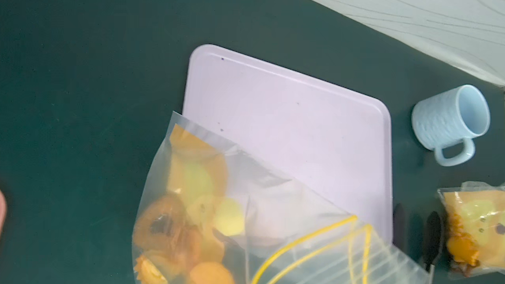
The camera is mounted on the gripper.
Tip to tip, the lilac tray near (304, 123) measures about 398 millimetres.
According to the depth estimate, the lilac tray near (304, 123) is 446 millimetres from the camera.
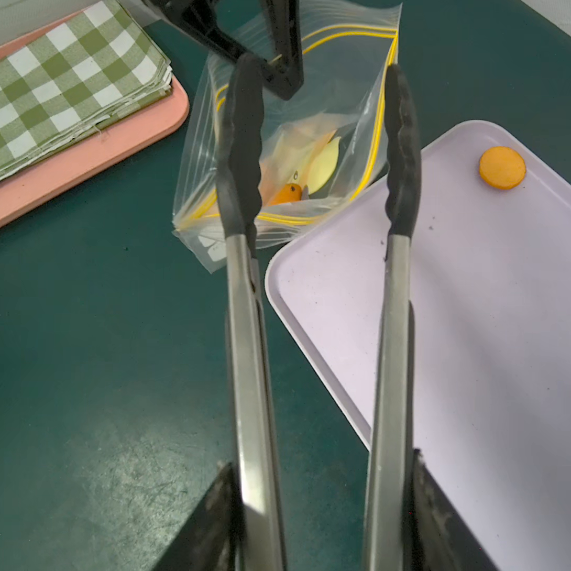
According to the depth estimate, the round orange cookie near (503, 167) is 329 millimetres from the camera.
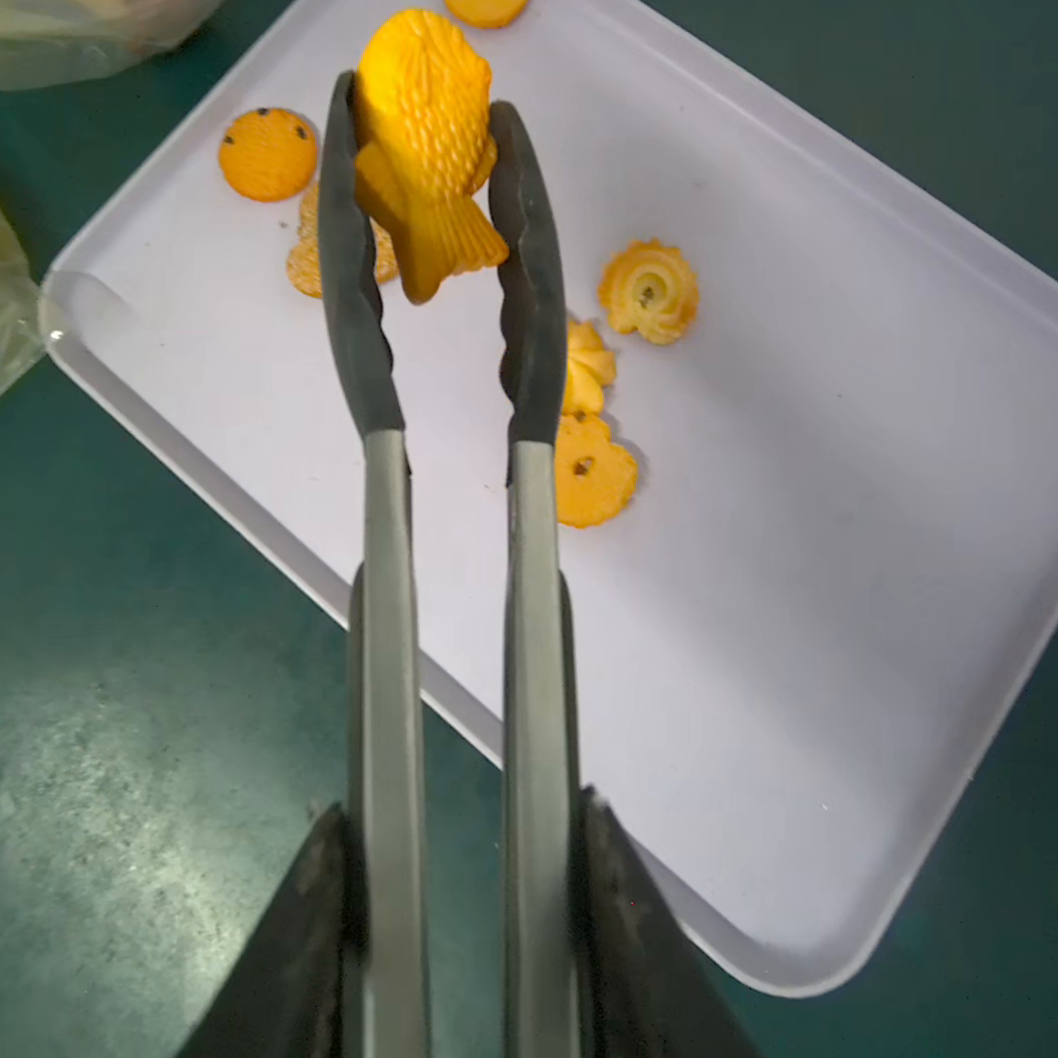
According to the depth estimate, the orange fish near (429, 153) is 130 millimetres from the camera.
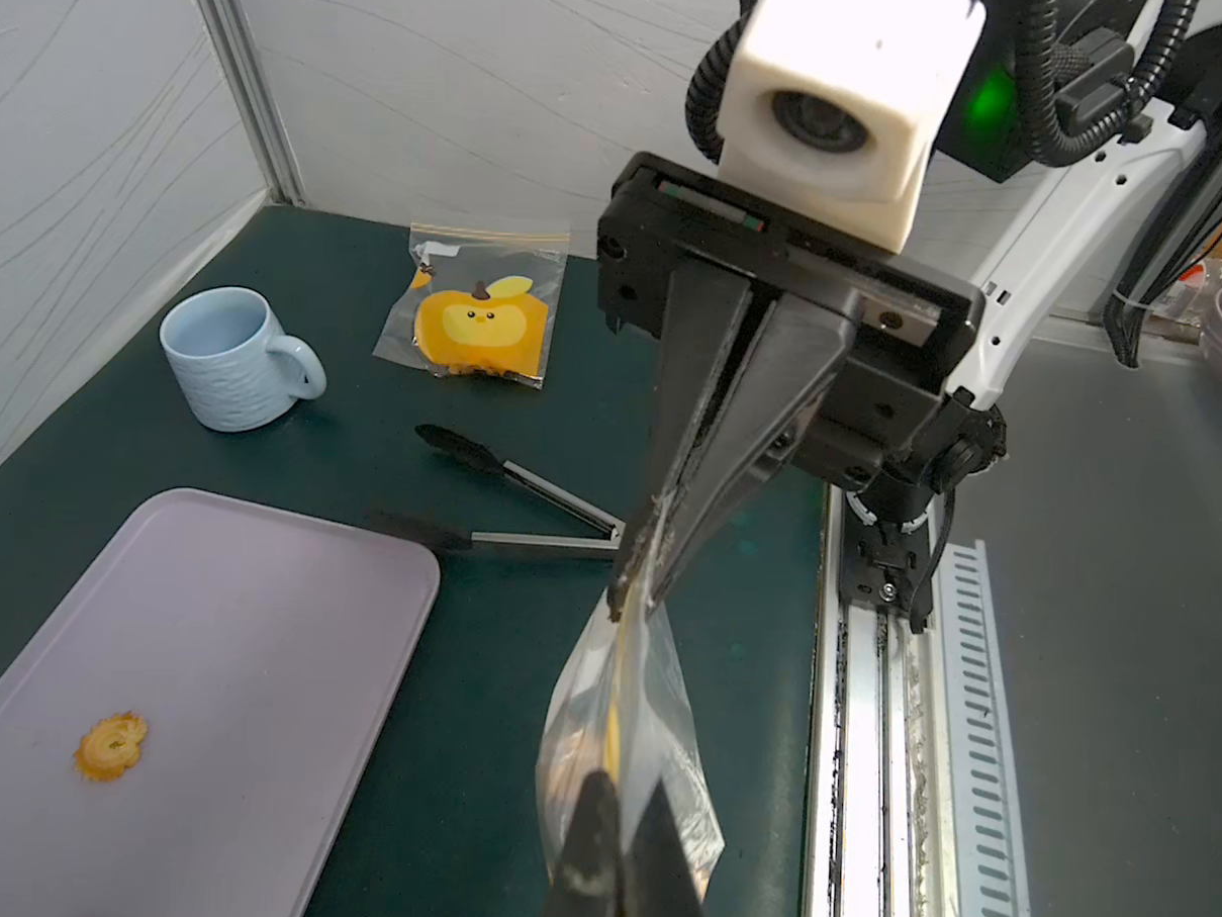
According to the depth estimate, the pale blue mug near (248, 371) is 596 millimetres from the camera.
